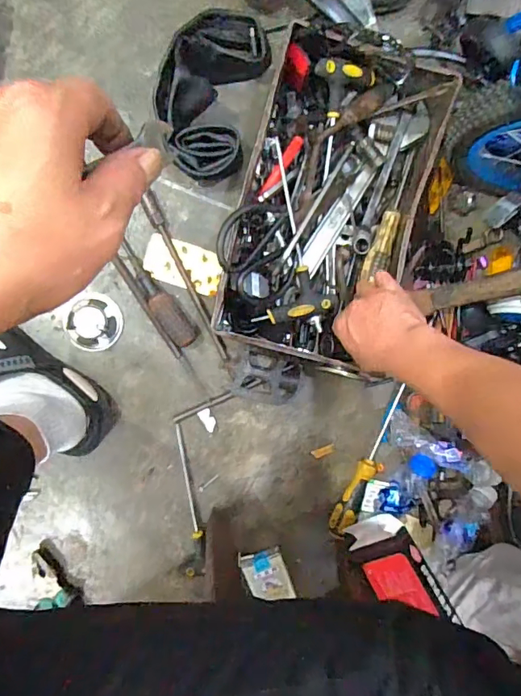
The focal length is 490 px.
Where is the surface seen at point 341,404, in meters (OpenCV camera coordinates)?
(0.113, 0.078, 0.680)

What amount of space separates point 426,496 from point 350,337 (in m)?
0.289

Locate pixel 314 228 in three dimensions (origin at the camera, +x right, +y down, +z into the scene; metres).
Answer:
(0.068, -0.149, 0.610)

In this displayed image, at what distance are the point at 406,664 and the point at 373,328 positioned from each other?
31.6cm

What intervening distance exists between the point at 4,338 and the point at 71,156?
0.491 m

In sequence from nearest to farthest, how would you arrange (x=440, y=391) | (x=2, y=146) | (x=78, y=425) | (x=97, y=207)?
(x=2, y=146), (x=97, y=207), (x=440, y=391), (x=78, y=425)

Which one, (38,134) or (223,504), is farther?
(223,504)

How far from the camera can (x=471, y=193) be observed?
26.04 inches

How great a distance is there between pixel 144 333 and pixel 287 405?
218 mm

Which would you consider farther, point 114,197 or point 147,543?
point 147,543

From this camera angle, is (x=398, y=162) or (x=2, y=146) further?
(x=398, y=162)

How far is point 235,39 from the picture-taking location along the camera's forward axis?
59.5cm

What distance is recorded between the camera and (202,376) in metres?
0.663

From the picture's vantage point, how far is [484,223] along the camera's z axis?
66.5 centimetres

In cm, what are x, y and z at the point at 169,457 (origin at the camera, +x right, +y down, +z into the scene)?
(-12.3, 14.9, 66.4)

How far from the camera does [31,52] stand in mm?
619

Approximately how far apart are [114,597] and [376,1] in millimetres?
854

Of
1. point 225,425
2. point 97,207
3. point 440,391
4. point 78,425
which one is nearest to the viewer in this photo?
point 97,207

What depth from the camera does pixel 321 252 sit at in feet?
2.010

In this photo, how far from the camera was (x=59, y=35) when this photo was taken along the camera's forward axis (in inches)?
24.32

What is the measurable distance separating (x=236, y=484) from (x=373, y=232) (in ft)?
1.260

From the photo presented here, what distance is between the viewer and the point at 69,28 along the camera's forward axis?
0.616 m

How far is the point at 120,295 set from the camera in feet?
2.120
